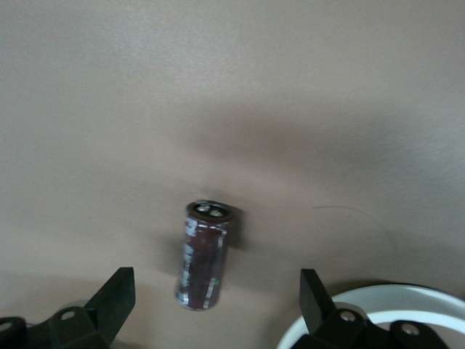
you're the gripper. is the dark electrolytic capacitor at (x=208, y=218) less than 2.5 centimeters from your fingertips? True or false?
false
